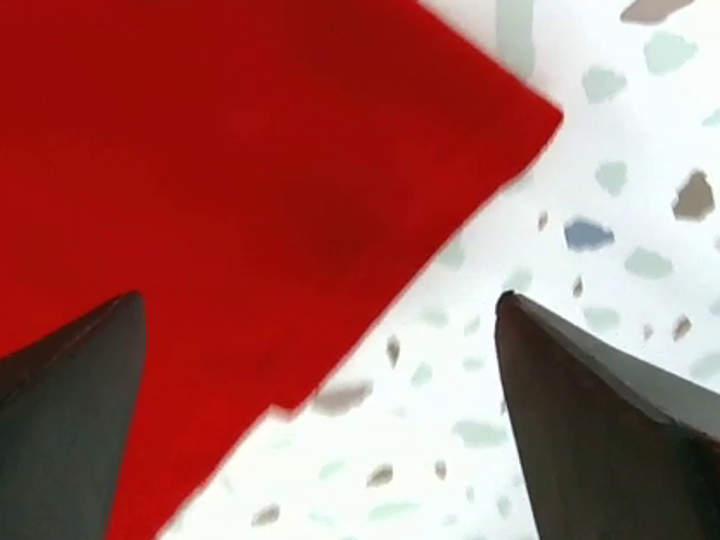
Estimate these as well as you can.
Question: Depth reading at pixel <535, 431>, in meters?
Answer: roughly 0.125 meters

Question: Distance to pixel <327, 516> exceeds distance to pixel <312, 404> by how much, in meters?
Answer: roughly 0.039 meters

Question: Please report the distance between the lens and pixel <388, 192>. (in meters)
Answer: roughly 0.205 meters

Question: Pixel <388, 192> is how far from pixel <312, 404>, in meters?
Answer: roughly 0.089 meters

